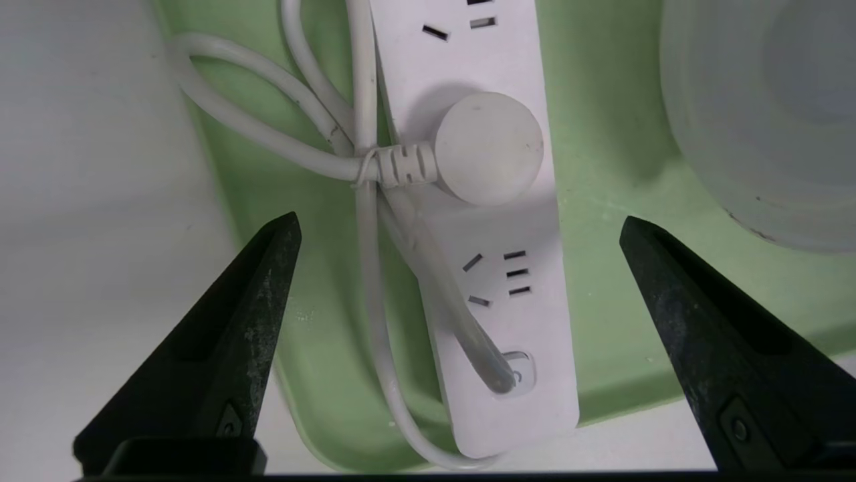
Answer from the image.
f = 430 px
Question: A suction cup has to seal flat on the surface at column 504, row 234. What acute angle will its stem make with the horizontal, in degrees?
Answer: 87

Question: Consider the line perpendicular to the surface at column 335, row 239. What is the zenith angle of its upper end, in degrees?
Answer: 0

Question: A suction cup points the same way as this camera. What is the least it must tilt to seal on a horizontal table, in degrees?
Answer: 15

